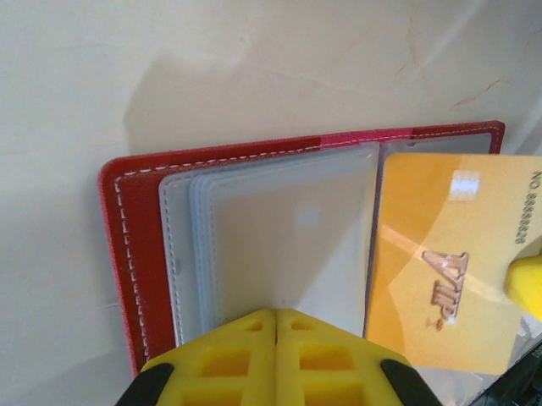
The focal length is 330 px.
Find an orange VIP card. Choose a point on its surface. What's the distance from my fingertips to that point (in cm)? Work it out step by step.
Where the fingertips would meet: pixel (277, 326), depth: about 9.4 cm
Orange VIP card: pixel (461, 215), depth: about 11.2 cm
Forward = object depth - fingertip depth = 11.2 - 9.4 = 1.8 cm
Right of the fingertips: about 6.3 cm
Down from the fingertips: about -3.1 cm
Total distance = sqrt(forward^2 + right^2 + down^2) = sqrt(1.8^2 + 6.3^2 + (-3.1)^2) = 7.2 cm
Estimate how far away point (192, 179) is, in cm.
7.4
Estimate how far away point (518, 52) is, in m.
0.148
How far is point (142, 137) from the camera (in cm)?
7.1
